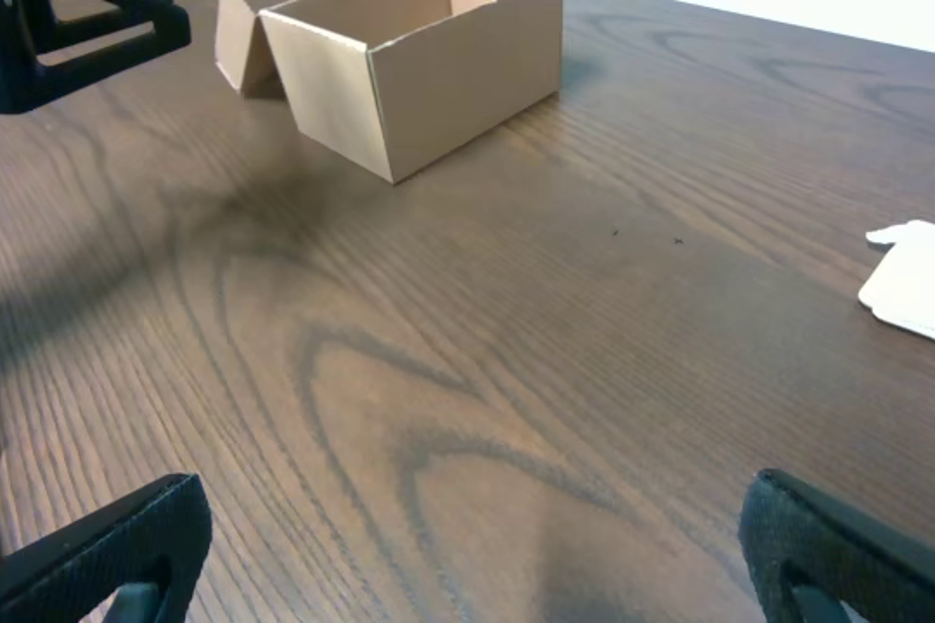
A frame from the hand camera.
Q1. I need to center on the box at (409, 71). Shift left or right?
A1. left

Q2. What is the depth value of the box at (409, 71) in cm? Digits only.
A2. 36.9

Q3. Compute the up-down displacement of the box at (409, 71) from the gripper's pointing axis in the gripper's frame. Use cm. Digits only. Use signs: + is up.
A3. +6.0

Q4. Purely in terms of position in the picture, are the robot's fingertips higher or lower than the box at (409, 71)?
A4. lower

